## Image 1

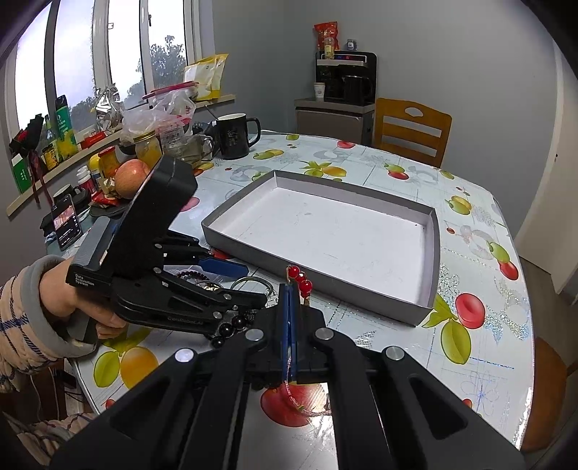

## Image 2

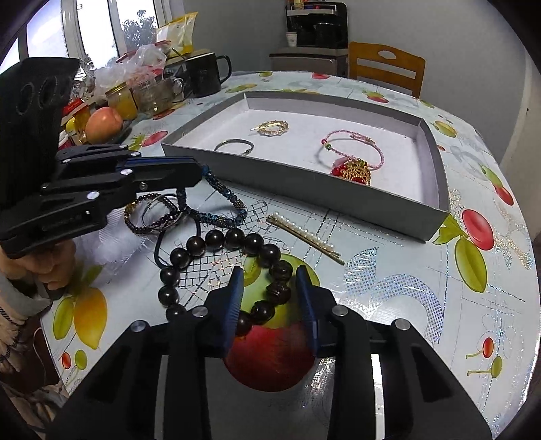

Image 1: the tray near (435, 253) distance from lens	0.227 metres
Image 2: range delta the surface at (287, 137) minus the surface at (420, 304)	0.141 metres
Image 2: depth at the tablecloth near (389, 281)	0.120 metres
